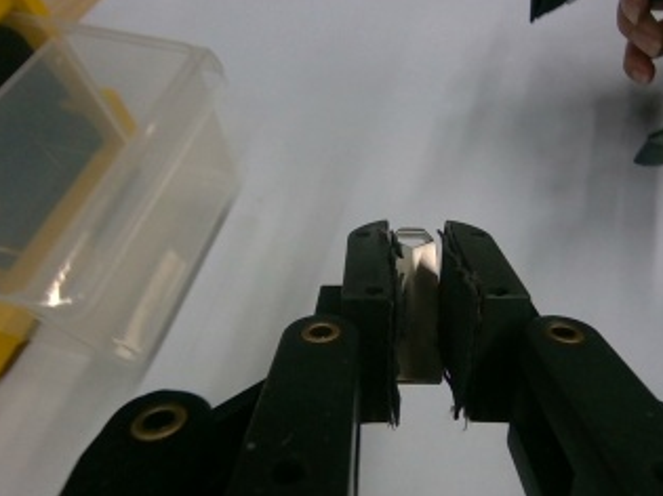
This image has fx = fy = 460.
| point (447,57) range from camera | 13 in |
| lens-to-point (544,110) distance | 11 in |
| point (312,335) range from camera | 3 in |
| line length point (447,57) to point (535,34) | 3 in |
